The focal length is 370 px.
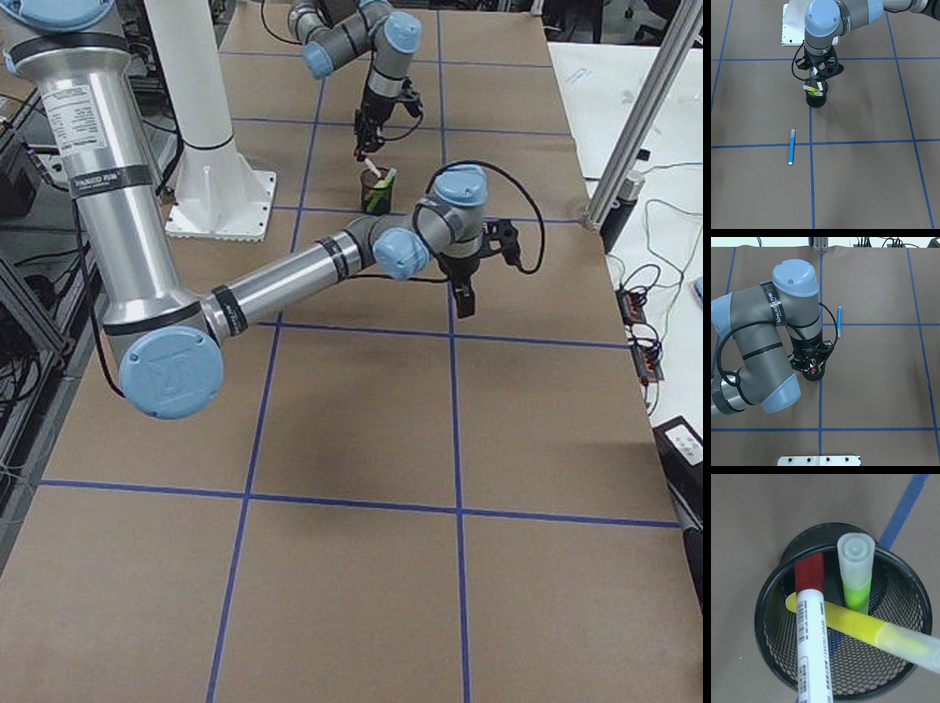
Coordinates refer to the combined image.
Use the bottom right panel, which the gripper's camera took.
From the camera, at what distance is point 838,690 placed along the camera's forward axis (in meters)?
0.260

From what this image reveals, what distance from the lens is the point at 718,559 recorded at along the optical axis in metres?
0.276

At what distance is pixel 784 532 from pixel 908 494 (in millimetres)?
92

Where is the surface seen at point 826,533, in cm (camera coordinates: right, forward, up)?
(0.1, 24.0, 3.5)

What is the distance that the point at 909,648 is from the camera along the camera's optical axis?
188 mm

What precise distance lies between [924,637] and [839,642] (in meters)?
0.106

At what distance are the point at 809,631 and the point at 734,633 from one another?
0.133 meters

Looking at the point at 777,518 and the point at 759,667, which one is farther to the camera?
the point at 759,667

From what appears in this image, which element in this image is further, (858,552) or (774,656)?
(774,656)

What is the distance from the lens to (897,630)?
194mm

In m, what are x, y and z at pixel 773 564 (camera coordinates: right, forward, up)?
(-0.040, 0.279, 0.018)

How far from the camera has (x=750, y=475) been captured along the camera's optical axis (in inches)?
10.19

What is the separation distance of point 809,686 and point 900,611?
0.115 m

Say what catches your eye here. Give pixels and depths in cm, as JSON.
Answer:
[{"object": "white pen", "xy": [813, 674], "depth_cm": 16.6}]

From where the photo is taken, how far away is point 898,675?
0.243m

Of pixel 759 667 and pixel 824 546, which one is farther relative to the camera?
pixel 759 667

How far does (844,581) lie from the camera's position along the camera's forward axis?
0.201m

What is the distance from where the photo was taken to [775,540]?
273 mm
